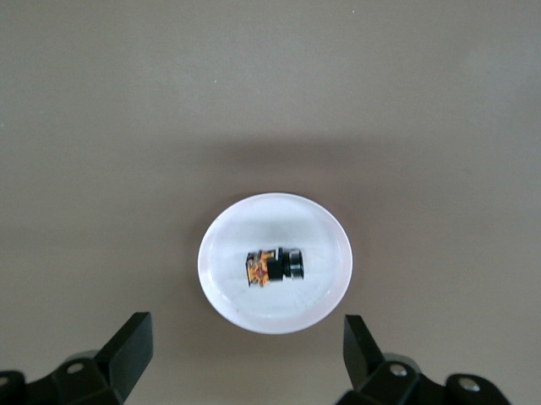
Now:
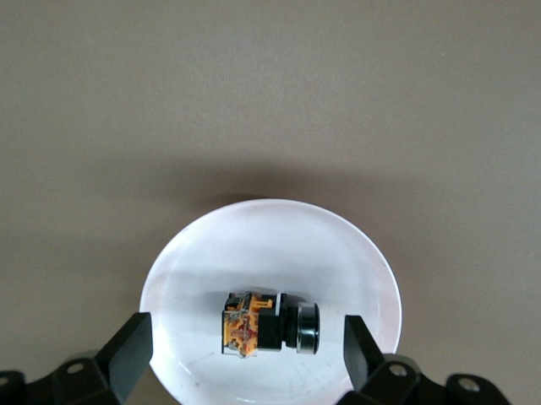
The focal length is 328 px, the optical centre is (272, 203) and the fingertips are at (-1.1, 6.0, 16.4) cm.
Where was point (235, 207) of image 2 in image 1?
[243, 200]
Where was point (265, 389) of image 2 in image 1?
[279, 307]
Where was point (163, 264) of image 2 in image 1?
[206, 242]
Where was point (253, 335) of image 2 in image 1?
[265, 273]
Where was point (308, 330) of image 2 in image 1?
[296, 265]
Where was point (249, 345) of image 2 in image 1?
[264, 279]
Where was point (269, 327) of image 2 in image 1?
[274, 268]
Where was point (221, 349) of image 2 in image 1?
[248, 285]
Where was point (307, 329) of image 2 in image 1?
[295, 265]
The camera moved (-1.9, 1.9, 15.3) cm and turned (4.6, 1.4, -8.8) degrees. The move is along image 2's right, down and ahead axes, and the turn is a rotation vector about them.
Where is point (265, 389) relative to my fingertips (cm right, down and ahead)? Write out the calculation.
Same point in image 1: (279, 307)
Lens distortion: small
Corrected for the turn = (279, 307) rotated by (-4.6, -1.4, 8.8) degrees = (253, 336)
Shift in y = 336 - 389 = -53 px
Pixels from centre = 336 - 203 = 133 px
Depth = (focal length * move down - pixels from centre * move ahead) / shift = (328 * 1.9 - 133 * 15.3) / (-53) = (623.2 - 2034.9) / (-53) = -1411.7 / (-53) = 26.6 cm
Right of the camera = (x - centre x) * depth / focal length = (265 - 272) * 26.6 / 328 = -0.6 cm
Down from the camera = (y - centre y) * depth / focal length = (389 - 203) * 26.6 / 328 = 15.1 cm
From the fingertips = (right, down, depth) - fingertips = (-0.6, 15.1, 26.6) - (-1.1, 6.0, 16.4) = (0.5, 9.1, 10.2) cm
Is that point where the fingertips would close? no
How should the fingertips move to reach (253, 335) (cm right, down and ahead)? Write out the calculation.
Same point in image 1: (265, 273)
Lens distortion: small
Corrected for the turn = (265, 273) rotated by (-4.6, -1.4, 8.8) degrees = (244, 298)
Shift in y = 298 - 335 = -37 px
Pixels from centre = 298 - 203 = 95 px
Depth = (focal length * move down - pixels from centre * move ahead) / shift = (328 * 1.9 - 95 * 15.3) / (-37) = (623.2 - 1453.5) / (-37) = -830.3 / (-37) = 22.4 cm
Right of the camera = (x - centre x) * depth / focal length = (253 - 272) * 22.4 / 328 = -1.3 cm
Down from the camera = (y - centre y) * depth / focal length = (335 - 203) * 22.4 / 328 = 9.0 cm
From the fingertips = (right, down, depth) - fingertips = (-1.3, 9.0, 22.4) - (-1.1, 6.0, 16.4) = (-0.2, 3.0, 6.0) cm
Is that point where the fingertips would close? no
